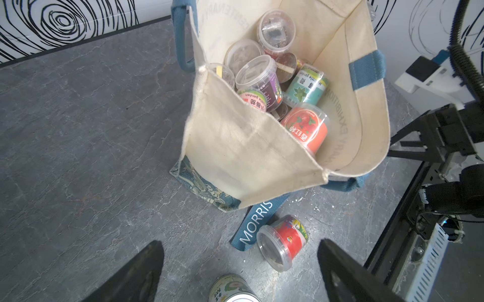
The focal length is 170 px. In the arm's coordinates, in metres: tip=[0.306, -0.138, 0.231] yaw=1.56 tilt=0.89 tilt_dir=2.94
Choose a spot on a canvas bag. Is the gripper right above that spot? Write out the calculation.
Canvas bag: at (244, 162)
Spot straight below the gripper: (211, 235)
Gap right in the picture: about 0.015 m
Gap up in the picture: about 0.065 m
Picture right, in the arm's axes = (cos(yaw), sin(yaw)) = (cos(1.56), sin(1.56)) = (0.011, 1.000)
Picture up, in the arm's axes = (-sin(yaw), cos(yaw)) = (-1.000, 0.011)
Move = gap right * picture right + gap up * picture up = 0.015 * (0.011, 1.000) + 0.065 * (-1.000, 0.011) = (-0.065, 0.016) m
Goal = tip + move = (0.306, -0.138) + (-0.065, 0.016) = (0.241, -0.122) m
Distance to move = sqrt((-0.065)^2 + 0.016^2) = 0.067 m
Lined up (within 0.02 m)? 0.067 >= 0.02, so no
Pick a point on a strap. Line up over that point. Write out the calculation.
Strap: at (367, 68)
Spot straight below the gripper: (211, 235)
Gap right in the picture: about 0.179 m
Gap up in the picture: about 0.194 m
Picture right, in the arm's axes = (cos(yaw), sin(yaw)) = (cos(1.56), sin(1.56)) = (0.011, 1.000)
Picture up, in the arm's axes = (-sin(yaw), cos(yaw)) = (-1.000, 0.011)
Move = gap right * picture right + gap up * picture up = 0.179 * (0.011, 1.000) + 0.194 * (-1.000, 0.011) = (-0.192, 0.181) m
Goal = tip + move = (0.306, -0.138) + (-0.192, 0.181) = (0.114, 0.043) m
Distance to move = sqrt((-0.192)^2 + 0.181^2) = 0.264 m
Lined up before moving (within 0.02 m)? 0.264 >= 0.02, so no
